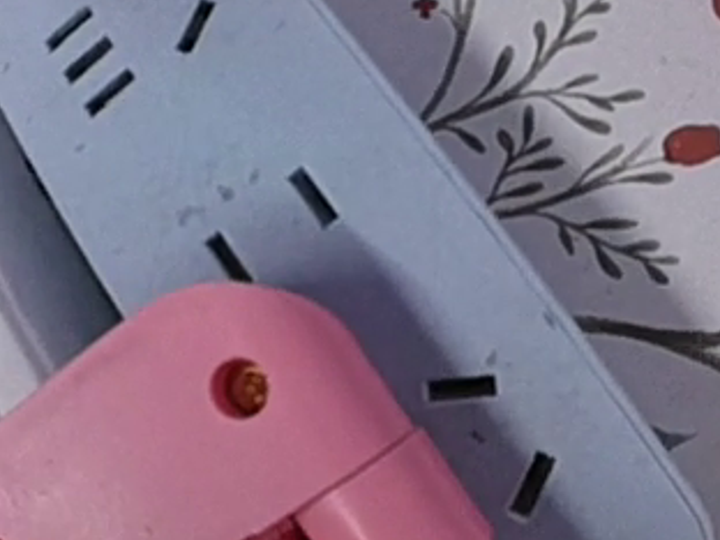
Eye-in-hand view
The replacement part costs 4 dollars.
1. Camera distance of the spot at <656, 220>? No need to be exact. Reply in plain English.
Estimated at 11 cm.
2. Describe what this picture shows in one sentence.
A close-up shows a pink plastic object with a screw hole over a pale blue power strip with dark slots, lying on a white surface printed with dark sprigs and red spots.
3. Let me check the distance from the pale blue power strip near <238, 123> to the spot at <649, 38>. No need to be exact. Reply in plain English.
I get 6 cm.
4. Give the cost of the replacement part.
The replacement part costs 4 dollars.
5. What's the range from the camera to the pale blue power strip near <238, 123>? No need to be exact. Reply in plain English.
The depth is 10 cm.
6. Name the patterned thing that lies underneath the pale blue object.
A white surface with a plant print
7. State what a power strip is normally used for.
It is used to plug several electrical devices into one power source.
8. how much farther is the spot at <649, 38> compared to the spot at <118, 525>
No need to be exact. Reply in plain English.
By about 4 cm.
